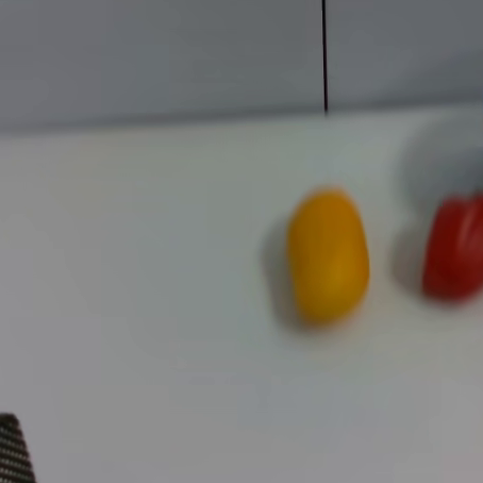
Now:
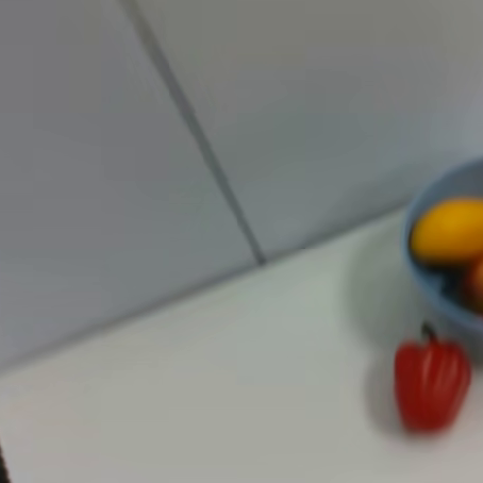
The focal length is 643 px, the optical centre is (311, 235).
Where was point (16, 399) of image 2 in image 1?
[39, 179]
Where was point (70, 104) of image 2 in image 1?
out of view
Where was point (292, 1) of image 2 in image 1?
out of view
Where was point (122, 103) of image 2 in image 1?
out of view
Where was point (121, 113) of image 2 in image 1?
out of view
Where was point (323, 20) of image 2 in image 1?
out of view
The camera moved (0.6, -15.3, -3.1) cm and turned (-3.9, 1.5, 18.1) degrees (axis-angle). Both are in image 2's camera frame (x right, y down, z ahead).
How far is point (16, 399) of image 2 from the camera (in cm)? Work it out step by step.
Same point in image 1: (39, 179)
Lens distortion: small
Without the rotation = (39, 179) rotated by (3.9, -1.5, -18.1) degrees = (7, 226)
Disparity in y = 226 - 399 = -173 px
Pixels from centre = 226 - 235 = -9 px
Depth = (focal length × move down - pixels from centre × move ahead) / disparity = (643 × (-15.3) - (-9) × (-3.1)) / (-173) = (-9837.9 - 27.9) / (-173) = -9865.8 / (-173) = 57.0 cm
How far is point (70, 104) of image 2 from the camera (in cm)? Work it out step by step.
Same point in image 1: out of view, so can't triangulate
Depth by eye ≈ 43.3 cm
